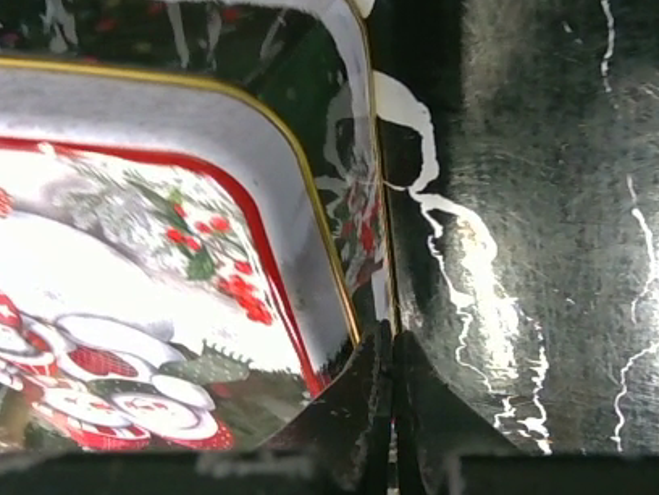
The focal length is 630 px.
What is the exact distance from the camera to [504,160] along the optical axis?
0.148 meters

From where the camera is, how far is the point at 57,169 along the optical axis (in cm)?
11.2

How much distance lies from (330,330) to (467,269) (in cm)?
6.1

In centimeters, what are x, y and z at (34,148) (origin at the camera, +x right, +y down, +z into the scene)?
(-4.8, -1.6, 11.0)

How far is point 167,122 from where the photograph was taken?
102 mm

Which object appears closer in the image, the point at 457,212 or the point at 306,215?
the point at 306,215

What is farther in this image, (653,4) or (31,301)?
(31,301)

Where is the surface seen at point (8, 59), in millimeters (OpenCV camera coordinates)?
(-56, -33, 118)

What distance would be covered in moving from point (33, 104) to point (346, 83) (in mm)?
57

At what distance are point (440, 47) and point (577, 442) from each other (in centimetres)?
15.9

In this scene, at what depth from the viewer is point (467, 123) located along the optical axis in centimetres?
14.6

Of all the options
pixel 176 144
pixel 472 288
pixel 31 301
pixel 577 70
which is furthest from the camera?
pixel 472 288

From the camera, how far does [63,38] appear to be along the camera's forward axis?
12.1cm

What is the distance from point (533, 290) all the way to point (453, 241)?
2.8 cm

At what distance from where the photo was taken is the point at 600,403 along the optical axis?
0.661 feet

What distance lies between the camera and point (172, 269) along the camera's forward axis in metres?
0.125

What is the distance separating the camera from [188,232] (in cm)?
11.4

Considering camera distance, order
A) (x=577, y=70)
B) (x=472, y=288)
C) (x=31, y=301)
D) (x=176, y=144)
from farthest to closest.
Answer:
(x=472, y=288) → (x=31, y=301) → (x=577, y=70) → (x=176, y=144)

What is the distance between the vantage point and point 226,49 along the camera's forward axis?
11.3 cm

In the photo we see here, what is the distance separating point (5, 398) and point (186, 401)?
0.070 metres

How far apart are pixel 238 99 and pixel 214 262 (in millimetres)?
31

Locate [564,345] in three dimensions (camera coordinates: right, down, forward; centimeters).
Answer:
(7.2, 3.0, 18.8)
